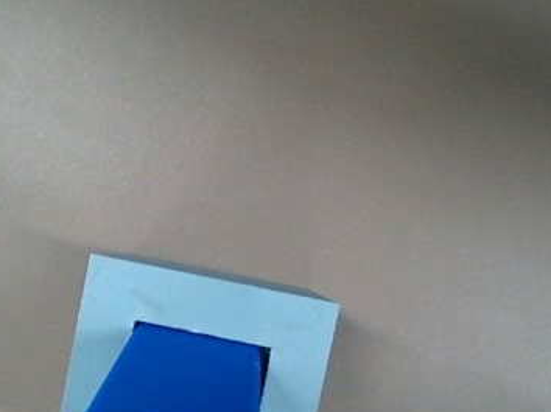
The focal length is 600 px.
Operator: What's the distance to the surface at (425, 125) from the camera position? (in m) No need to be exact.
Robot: 0.30 meters.
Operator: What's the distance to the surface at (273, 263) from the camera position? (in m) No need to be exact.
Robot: 0.29 meters.
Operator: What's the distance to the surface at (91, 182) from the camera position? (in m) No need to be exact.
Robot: 0.28 meters.
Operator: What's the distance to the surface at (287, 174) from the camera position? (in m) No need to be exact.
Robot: 0.29 meters.
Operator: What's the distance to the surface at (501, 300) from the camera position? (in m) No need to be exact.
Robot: 0.30 meters.
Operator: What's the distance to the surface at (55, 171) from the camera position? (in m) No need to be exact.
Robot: 0.28 meters.
